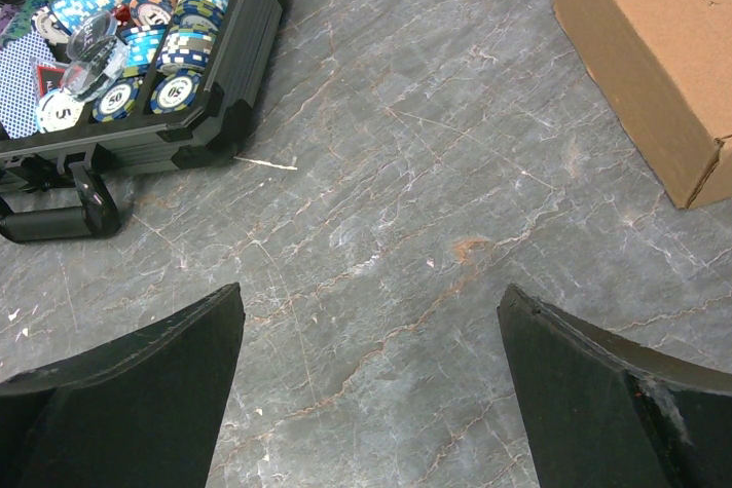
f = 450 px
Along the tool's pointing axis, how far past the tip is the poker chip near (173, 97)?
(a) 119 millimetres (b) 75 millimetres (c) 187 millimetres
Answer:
(c) 187 millimetres
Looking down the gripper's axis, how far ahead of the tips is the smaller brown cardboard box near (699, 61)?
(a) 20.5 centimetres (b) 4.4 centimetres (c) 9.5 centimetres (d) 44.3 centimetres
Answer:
(c) 9.5 centimetres
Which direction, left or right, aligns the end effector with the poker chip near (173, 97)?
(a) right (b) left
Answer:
(b) left
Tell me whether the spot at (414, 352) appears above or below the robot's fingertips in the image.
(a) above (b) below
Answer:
(b) below
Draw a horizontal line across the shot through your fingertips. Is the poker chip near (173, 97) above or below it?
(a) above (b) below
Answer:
(a) above
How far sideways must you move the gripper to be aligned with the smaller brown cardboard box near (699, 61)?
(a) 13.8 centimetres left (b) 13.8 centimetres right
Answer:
(b) 13.8 centimetres right
